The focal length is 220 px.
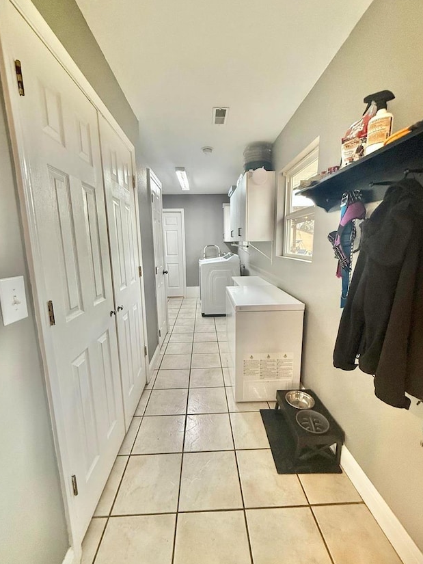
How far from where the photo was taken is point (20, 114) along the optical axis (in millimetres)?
692

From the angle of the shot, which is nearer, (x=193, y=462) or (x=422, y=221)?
(x=422, y=221)

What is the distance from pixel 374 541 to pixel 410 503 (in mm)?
280

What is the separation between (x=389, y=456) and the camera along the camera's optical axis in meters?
1.03

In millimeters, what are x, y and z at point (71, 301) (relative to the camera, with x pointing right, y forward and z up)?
(-609, 964, -86)

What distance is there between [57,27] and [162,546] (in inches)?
90.1

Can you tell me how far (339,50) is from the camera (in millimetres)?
1341

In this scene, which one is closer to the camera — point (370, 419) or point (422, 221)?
point (422, 221)

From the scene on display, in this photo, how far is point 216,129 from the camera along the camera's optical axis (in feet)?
7.39

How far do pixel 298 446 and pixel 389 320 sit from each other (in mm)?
1048

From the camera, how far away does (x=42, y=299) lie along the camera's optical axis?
77 centimetres

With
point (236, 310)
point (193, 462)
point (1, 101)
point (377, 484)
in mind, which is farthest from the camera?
point (236, 310)

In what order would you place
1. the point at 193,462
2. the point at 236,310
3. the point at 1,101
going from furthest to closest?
the point at 236,310, the point at 193,462, the point at 1,101

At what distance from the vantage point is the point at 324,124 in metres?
1.52

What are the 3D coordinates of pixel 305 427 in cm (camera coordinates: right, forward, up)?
(61, 144, -95)

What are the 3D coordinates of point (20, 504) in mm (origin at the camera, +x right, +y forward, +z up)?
(-587, 672, -684)

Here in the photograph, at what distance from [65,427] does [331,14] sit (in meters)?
2.30

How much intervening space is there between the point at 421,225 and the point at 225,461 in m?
1.58

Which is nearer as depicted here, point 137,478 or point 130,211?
point 137,478

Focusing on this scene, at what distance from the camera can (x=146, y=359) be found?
2.16 metres

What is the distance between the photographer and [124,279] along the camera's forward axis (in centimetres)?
163

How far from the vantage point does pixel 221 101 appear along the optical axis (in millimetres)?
1818

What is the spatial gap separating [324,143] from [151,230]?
181 cm
